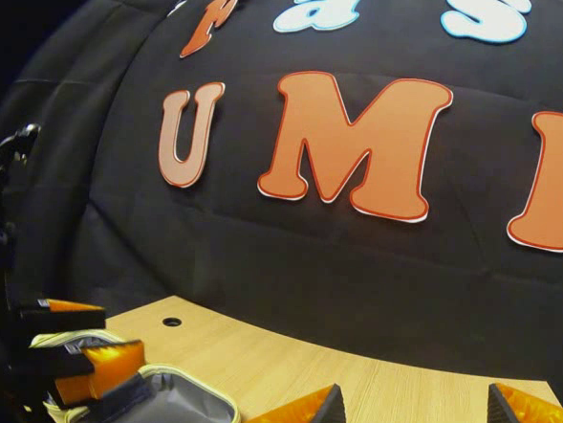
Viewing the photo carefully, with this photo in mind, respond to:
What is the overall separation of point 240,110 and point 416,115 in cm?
40.7

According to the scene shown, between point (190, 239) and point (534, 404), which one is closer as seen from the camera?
point (534, 404)

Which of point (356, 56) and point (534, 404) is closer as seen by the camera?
point (534, 404)

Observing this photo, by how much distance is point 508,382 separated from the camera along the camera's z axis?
0.434 meters

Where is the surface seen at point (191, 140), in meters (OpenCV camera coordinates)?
(-0.260, -0.216, 0.801)

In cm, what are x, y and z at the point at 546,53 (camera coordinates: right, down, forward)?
(44.3, -39.0, 36.1)

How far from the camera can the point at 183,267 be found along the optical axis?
86.1 centimetres

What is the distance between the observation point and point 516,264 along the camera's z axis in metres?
0.425

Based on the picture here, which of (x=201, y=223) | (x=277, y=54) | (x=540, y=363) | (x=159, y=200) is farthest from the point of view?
(x=159, y=200)

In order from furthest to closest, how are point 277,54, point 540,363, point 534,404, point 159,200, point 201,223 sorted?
point 159,200 > point 201,223 > point 277,54 > point 540,363 > point 534,404

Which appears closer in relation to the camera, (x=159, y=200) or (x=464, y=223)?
(x=464, y=223)

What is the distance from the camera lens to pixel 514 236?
425 millimetres

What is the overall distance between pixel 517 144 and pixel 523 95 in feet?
0.374

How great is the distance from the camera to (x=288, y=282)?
68.1cm

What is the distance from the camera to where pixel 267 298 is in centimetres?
72.0

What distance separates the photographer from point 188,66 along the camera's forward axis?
0.831 m

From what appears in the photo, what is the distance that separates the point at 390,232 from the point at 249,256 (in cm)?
34.0

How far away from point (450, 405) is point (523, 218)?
438 millimetres

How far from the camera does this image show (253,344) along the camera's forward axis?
677 millimetres

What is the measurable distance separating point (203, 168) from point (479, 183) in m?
0.636

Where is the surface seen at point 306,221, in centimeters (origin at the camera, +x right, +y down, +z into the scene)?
(5.1, 2.3, 63.6)

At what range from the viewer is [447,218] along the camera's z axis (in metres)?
0.489

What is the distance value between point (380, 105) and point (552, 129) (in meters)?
0.325
